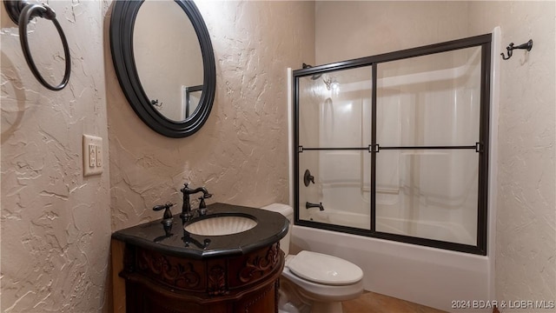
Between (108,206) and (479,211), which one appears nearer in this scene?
(108,206)

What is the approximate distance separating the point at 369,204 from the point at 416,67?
4.23 ft

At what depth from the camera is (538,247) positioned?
3.70 feet

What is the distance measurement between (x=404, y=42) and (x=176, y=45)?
6.95ft

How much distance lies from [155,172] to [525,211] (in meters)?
1.75

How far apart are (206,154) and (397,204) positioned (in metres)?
1.86

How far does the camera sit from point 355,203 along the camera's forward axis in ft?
8.37

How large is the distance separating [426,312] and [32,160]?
2.18 metres

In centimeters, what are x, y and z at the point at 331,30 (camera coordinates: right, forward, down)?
(56, 271, -133)

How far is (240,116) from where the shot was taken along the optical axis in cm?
165

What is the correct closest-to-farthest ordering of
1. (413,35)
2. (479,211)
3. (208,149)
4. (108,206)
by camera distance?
(108,206)
(208,149)
(479,211)
(413,35)

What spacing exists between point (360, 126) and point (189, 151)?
1769 mm

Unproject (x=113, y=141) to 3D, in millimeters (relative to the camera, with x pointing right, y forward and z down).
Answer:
(-631, 984, -58)

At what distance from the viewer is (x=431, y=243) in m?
1.78

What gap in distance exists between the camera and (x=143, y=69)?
1.11 metres

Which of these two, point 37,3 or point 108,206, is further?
point 108,206

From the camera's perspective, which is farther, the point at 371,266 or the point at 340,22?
the point at 340,22

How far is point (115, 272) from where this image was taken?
3.07ft

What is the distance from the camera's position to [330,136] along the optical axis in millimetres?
2633

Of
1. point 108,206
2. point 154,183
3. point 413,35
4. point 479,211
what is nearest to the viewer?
point 108,206

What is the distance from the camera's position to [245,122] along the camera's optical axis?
5.54ft

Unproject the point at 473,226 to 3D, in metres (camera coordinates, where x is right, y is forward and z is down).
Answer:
(1.34, 1.77, 0.48)

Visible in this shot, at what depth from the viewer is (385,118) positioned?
245 centimetres
